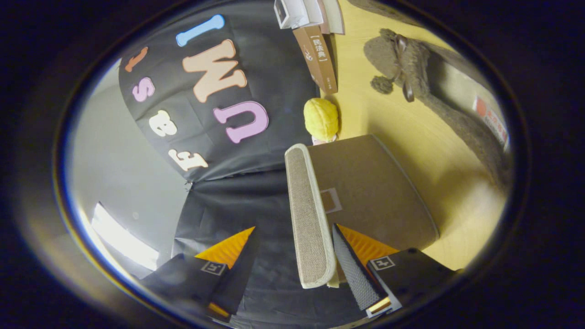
Along the viewing direction, how far away is pixel (333, 61)? Answer in cm. Answer: about 32.2 cm
As seen in the photo, which lies farther from the camera: pixel (247, 196) or pixel (343, 201)? Answer: pixel (247, 196)
Need depth of pixel (411, 140) from the camera. Answer in cm. Answer: about 19.3 cm
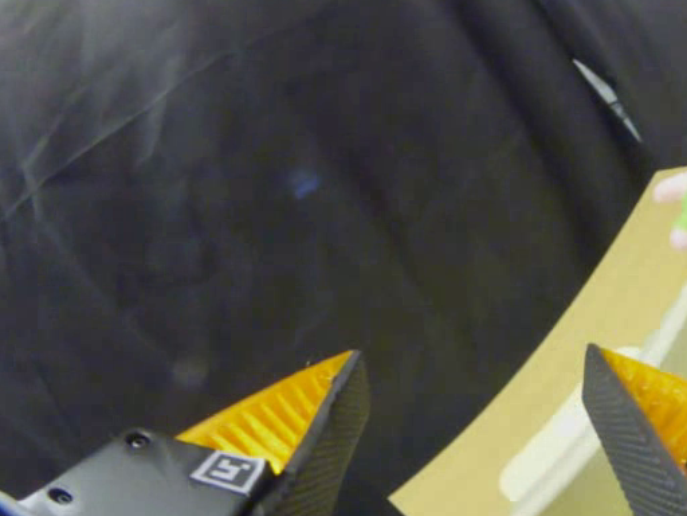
Along the viewing direction, how far away is pixel (472, 456)? Answer in cm. Answer: about 55.7 cm
As seen in the photo, which lies farther from the camera: pixel (503, 438) or pixel (354, 128)? Answer: pixel (354, 128)
Need depth of pixel (580, 503) from the camera. Answer in cm. Answer: about 22.8 cm
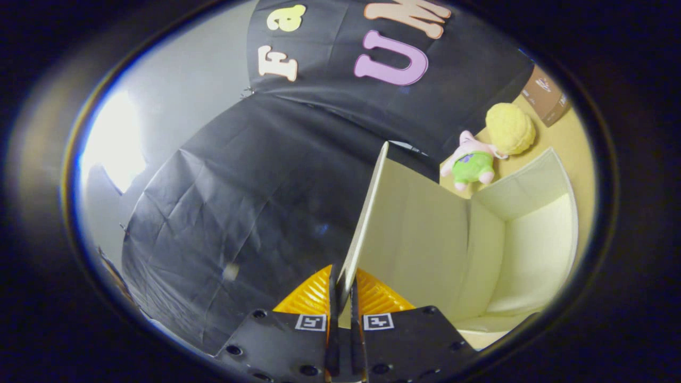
Along the viewing direction, how far away is pixel (338, 142)? Answer in cm. Answer: about 84.6 cm
As seen in the photo, which lies farther from the camera: pixel (221, 244) or pixel (398, 141)? Answer: pixel (398, 141)
Need depth of pixel (230, 164) from the camera. Answer in cm. Answer: about 71.9 cm
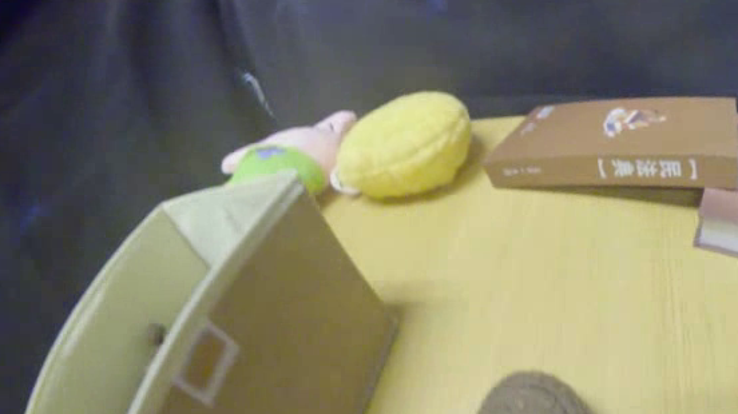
Along the viewing direction, how far away is pixel (459, 402)? Answer in cm. Answer: about 29.5 cm
As seen in the photo, which lies farther from the camera: pixel (215, 174) or pixel (711, 162)? Answer: pixel (215, 174)
Need depth of pixel (481, 184) from the camera. Answer in cm. Answer: about 52.6 cm
